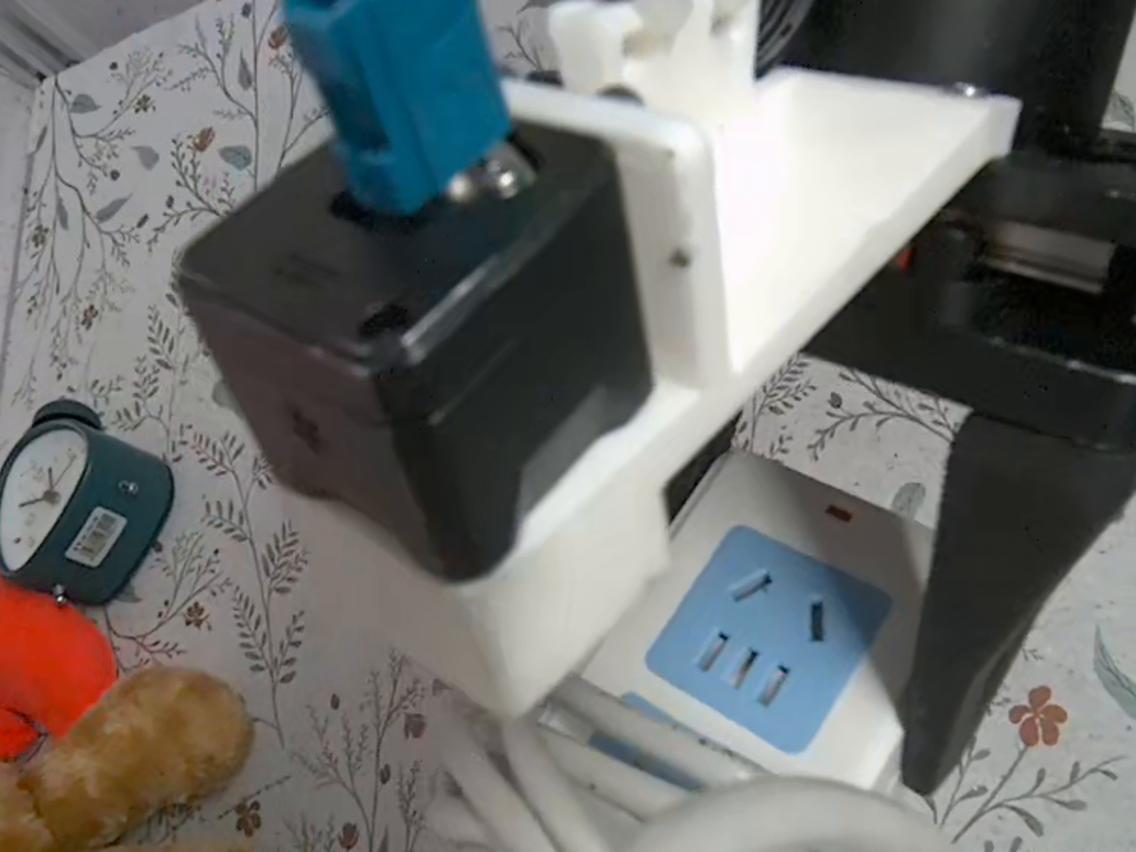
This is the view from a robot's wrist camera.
(1) Where would you grab the alarm clock, its right or left side, to pull it in toward the middle of the image?
A: right
B: left
Solution: A: right
(2) Which way, left or right, should you tell someone standing in front of the camera and facing it to turn so the alarm clock is straight ahead?
A: left
B: right
Solution: B: right
